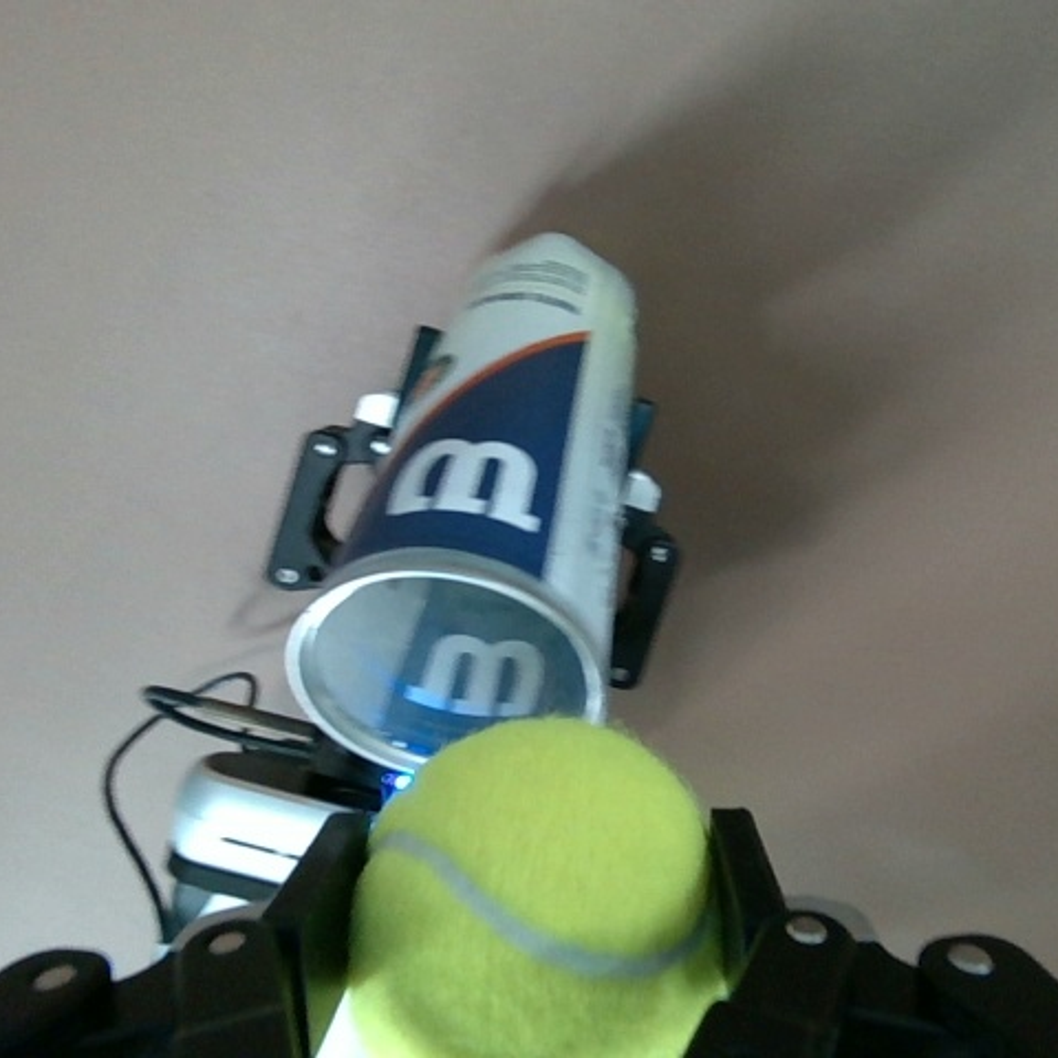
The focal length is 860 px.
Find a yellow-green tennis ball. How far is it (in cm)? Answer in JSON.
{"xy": [534, 920], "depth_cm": 12.3}
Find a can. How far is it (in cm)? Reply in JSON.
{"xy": [466, 611], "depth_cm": 19.6}
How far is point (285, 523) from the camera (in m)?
0.277
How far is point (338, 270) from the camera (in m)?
0.346
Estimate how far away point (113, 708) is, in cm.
53.2
